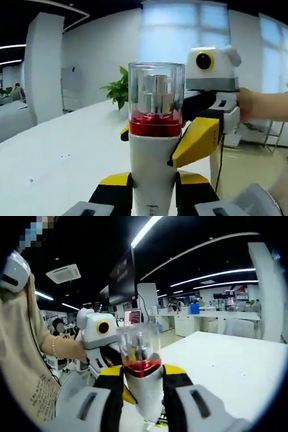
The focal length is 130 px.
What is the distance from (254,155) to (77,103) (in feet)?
12.801

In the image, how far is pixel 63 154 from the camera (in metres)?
0.499

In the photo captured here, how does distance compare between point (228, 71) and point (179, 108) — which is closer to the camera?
point (179, 108)

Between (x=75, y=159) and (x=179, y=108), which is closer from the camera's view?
(x=179, y=108)

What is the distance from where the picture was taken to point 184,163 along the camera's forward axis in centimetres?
7.7

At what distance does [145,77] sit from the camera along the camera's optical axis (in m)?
0.078

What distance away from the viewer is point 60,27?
194.1cm

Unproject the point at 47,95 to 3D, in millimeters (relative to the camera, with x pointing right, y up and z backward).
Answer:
(-2023, 307, -2164)

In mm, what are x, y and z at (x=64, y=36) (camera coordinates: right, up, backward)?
(-2181, 2006, -2709)

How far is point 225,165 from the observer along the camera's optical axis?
4.730 feet

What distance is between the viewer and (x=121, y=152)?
1.848 ft

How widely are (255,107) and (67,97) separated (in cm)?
358.5

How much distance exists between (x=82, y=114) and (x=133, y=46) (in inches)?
66.42

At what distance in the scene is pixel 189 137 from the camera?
0.084 meters

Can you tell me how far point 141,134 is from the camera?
8.3cm

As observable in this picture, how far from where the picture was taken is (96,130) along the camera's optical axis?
77.7 cm

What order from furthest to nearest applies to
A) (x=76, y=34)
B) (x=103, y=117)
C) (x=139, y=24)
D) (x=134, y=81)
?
(x=76, y=34), (x=139, y=24), (x=103, y=117), (x=134, y=81)

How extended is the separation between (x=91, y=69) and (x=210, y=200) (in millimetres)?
2936

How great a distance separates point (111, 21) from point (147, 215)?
2.966 meters

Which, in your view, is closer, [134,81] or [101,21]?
[134,81]

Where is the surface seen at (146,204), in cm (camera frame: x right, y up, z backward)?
(0.1, -8.5, -9.2)

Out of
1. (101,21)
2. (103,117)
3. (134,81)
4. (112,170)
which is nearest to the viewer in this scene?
(134,81)

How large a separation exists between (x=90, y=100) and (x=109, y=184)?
9.673 feet
